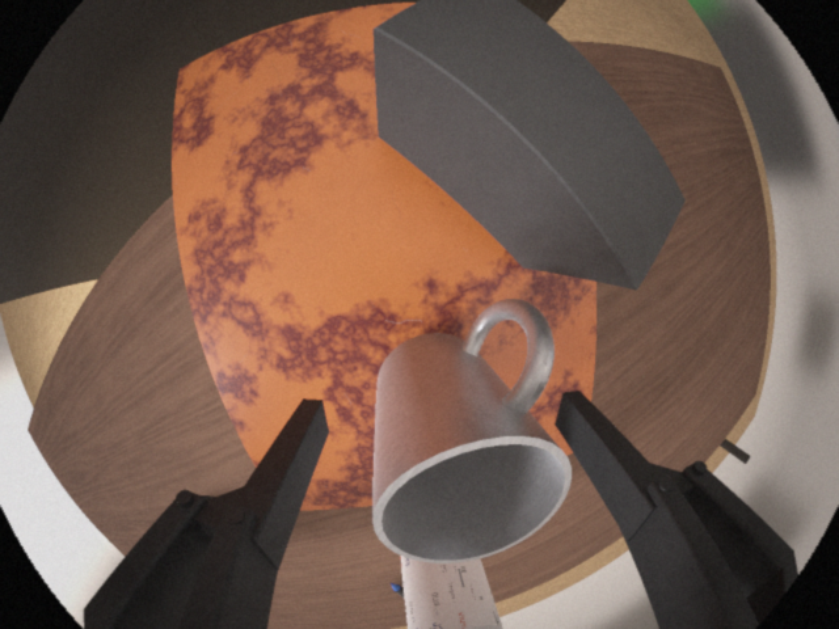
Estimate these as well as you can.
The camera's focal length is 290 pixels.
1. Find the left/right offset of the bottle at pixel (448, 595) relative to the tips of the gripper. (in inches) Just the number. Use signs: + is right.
+0.4
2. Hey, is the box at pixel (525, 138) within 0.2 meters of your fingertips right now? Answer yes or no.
Yes
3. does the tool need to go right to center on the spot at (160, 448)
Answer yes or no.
No
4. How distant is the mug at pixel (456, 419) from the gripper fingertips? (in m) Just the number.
0.007
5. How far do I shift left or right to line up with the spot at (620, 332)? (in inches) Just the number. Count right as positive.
+6.3
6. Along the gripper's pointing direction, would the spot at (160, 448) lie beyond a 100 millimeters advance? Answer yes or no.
No
